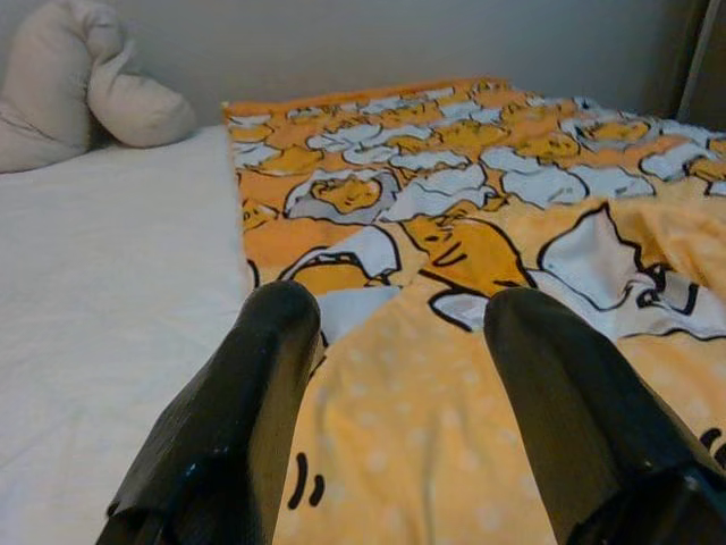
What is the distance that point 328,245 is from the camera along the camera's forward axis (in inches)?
20.71

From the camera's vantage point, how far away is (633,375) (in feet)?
0.232

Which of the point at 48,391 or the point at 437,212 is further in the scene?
the point at 437,212

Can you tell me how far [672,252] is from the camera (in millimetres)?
365

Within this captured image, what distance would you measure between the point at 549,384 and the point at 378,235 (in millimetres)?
442

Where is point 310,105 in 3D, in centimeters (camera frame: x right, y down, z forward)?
(-14.7, -42.9, 117.5)

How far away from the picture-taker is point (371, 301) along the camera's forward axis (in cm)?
39.5

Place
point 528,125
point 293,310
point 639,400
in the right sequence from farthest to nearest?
1. point 528,125
2. point 293,310
3. point 639,400

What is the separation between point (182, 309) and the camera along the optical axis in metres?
0.477

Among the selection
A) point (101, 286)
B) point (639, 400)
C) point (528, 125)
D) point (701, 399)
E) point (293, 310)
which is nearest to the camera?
point (639, 400)

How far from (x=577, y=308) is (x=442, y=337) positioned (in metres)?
0.112

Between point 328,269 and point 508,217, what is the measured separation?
0.656 feet

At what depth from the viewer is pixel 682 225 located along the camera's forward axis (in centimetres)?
37.1

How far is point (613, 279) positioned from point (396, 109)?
31.79 inches

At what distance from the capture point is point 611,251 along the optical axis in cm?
40.8

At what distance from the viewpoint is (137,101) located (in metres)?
0.974

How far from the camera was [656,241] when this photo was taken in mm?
377

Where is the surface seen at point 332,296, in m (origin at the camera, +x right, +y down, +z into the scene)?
(-0.029, 0.019, 0.377)

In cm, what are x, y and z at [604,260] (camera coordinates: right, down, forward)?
(20.8, -1.2, 40.9)

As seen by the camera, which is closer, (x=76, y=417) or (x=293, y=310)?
(x=293, y=310)

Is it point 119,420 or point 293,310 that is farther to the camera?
point 119,420

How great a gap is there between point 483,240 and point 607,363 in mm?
395

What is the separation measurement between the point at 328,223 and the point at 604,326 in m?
0.339
